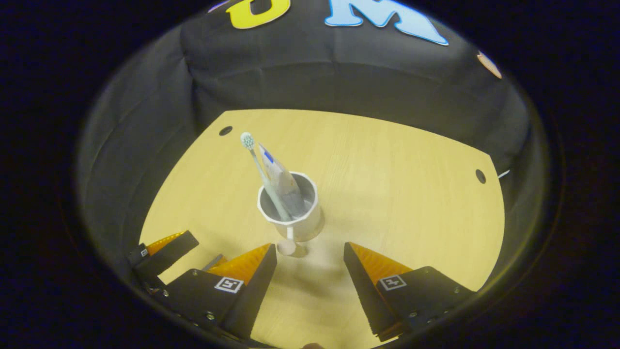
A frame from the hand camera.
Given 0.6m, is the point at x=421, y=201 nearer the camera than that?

yes

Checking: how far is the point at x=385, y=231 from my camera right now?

0.241m

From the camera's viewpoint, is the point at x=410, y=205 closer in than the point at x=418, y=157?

yes

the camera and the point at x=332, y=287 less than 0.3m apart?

yes

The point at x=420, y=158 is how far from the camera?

0.308m

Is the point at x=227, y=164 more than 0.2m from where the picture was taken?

yes

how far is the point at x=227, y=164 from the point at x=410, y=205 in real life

0.424m

